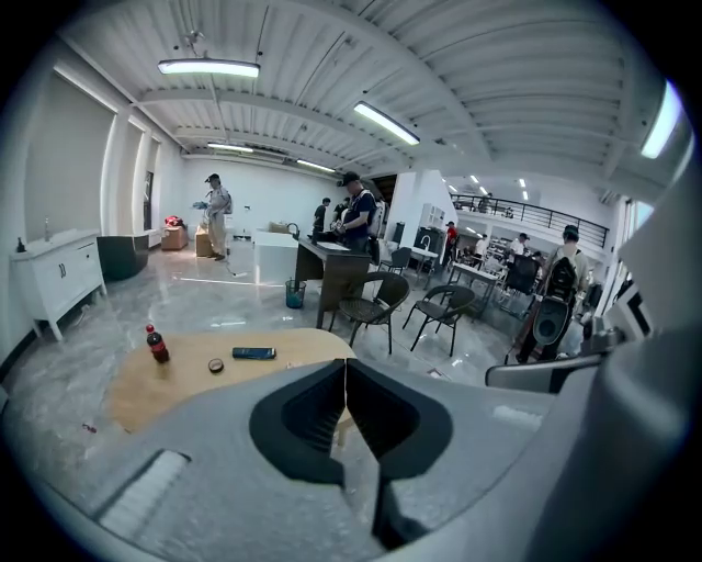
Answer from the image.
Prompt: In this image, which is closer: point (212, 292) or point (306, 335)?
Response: Point (306, 335) sits closer.

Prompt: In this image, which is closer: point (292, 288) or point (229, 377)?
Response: Point (229, 377) sits closer.

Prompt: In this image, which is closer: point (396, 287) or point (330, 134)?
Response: Point (396, 287) sits closer.

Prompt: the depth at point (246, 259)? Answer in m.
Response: I'd say 3.05 meters.

